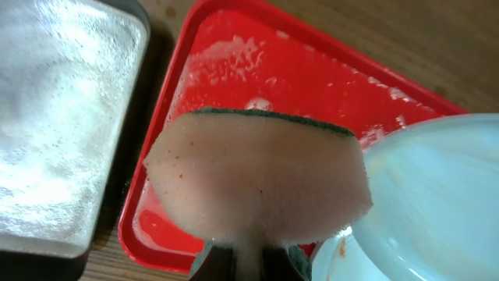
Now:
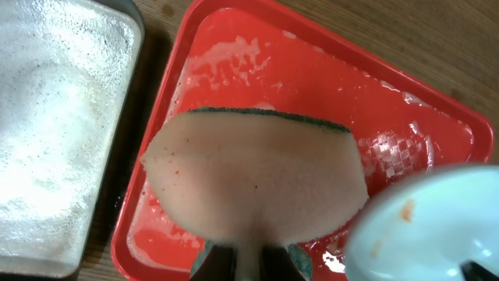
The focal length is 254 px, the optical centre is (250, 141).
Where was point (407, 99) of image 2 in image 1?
[393, 94]
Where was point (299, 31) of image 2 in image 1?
[291, 31]
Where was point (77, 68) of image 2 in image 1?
[89, 64]
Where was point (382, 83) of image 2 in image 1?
[370, 79]
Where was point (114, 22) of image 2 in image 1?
[122, 22]
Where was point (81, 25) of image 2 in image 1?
[93, 25]
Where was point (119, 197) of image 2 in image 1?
[126, 184]
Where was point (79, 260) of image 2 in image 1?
[88, 242]
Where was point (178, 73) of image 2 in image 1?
[181, 69]
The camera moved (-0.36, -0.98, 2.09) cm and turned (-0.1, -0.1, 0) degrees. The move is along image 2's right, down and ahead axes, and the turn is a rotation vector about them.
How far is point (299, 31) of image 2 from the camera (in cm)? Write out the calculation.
In image 1: (291, 31)
Lens distortion: small
With the camera's turn undone = (291, 31) rotated by (0.1, 0.1, 0) degrees = (291, 30)
Parallax in x = 291 - 299 = -8 px, too small to triangulate
Depth: about 23.7 cm
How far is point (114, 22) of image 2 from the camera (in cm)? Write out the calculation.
In image 1: (122, 22)
Lens distortion: small
With the camera's turn undone = (122, 22) rotated by (0.1, 0.1, 0) degrees = (122, 22)
Parallax in x = 122 - 114 = 8 px, too small to triangulate
Depth: about 20.3 cm
